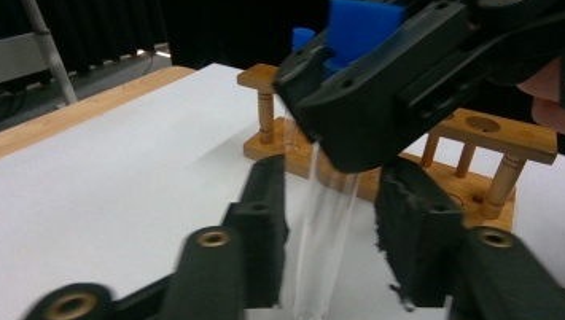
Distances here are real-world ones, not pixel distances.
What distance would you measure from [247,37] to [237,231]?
1270mm

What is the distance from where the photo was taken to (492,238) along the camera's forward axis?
6.7 cm

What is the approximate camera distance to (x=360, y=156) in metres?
0.085

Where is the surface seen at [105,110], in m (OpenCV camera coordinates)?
(-0.236, -0.066, 0.477)

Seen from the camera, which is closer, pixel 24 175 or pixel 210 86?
pixel 24 175

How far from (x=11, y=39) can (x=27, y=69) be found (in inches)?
4.88

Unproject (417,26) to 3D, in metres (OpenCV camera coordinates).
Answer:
(0.033, -0.032, 0.082)

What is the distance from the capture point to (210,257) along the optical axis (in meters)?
0.066

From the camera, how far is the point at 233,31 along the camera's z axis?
50.48 inches

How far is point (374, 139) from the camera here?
0.272 ft

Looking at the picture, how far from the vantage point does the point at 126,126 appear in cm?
40.4

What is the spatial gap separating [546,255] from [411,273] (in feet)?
0.804

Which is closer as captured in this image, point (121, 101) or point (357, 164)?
point (357, 164)

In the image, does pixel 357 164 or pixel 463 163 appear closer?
pixel 357 164

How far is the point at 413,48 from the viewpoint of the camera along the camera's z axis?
0.077m

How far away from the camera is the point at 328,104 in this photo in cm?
7.8

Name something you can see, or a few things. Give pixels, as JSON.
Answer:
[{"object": "wooden tube stand", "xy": [475, 158]}, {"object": "test tube", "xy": [322, 244]}]

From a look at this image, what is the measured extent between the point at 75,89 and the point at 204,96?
1772 millimetres
